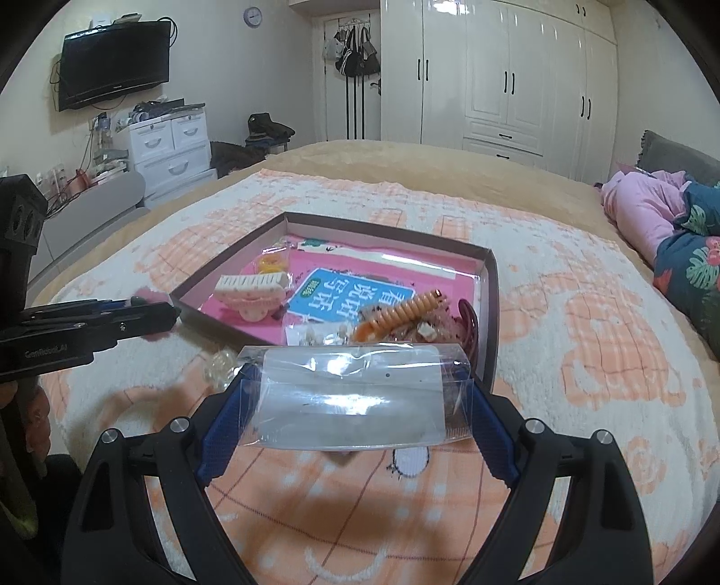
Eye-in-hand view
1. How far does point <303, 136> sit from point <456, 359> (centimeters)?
Looks like 343.9 centimeters.
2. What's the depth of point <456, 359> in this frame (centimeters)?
10.2 centimeters from the camera.
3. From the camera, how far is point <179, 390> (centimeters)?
Its depth is about 19.2 centimeters.
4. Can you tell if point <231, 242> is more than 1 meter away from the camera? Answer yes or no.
no
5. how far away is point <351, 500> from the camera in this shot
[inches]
5.4 inches.
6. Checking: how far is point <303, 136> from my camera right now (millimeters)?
Maybe 2861 millimeters.
